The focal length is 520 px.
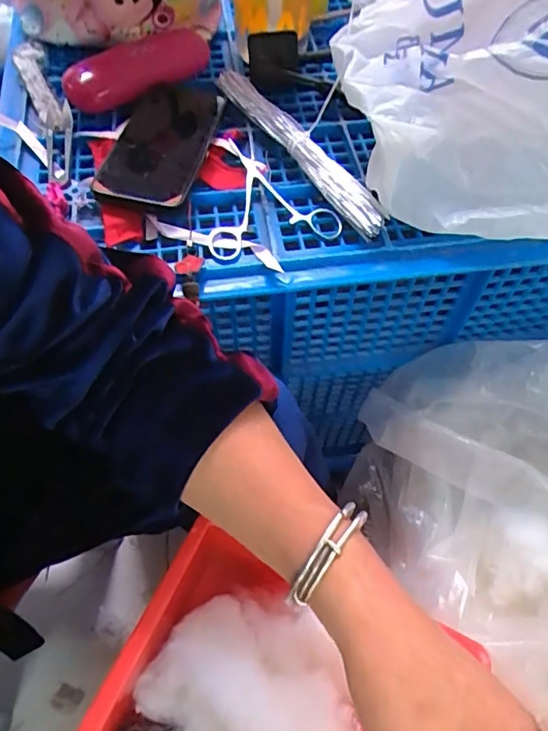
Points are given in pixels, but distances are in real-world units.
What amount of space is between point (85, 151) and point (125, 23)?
0.424 ft

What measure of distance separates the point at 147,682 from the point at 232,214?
37.1 cm

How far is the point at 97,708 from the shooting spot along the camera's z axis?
14.46 inches

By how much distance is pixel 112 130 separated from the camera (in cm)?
47.4

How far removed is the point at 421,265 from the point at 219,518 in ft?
0.844

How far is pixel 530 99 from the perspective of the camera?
38.8 centimetres

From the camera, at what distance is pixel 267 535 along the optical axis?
284mm

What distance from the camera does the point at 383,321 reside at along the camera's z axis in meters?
0.495

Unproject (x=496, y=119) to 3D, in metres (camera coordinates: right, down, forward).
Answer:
(0.176, -0.194, 0.411)

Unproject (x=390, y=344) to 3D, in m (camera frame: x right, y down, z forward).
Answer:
(0.120, -0.021, 0.535)

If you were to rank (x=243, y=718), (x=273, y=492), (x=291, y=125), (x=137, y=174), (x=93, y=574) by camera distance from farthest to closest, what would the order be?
1. (x=93, y=574)
2. (x=137, y=174)
3. (x=291, y=125)
4. (x=243, y=718)
5. (x=273, y=492)

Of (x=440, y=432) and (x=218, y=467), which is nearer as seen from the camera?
(x=218, y=467)

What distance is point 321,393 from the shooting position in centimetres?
60.2

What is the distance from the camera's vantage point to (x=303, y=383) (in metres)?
0.568

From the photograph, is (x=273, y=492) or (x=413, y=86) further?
(x=413, y=86)

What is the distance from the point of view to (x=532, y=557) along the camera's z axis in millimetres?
465

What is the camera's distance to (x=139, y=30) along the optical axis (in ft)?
1.641

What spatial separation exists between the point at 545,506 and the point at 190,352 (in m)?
0.356

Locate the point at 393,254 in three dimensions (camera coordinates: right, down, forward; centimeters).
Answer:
(9.9, -9.2, 42.9)

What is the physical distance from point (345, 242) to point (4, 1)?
2.244ft

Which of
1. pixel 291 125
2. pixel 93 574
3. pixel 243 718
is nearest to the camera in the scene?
pixel 243 718

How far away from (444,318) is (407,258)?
0.347ft

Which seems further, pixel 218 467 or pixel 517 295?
pixel 517 295
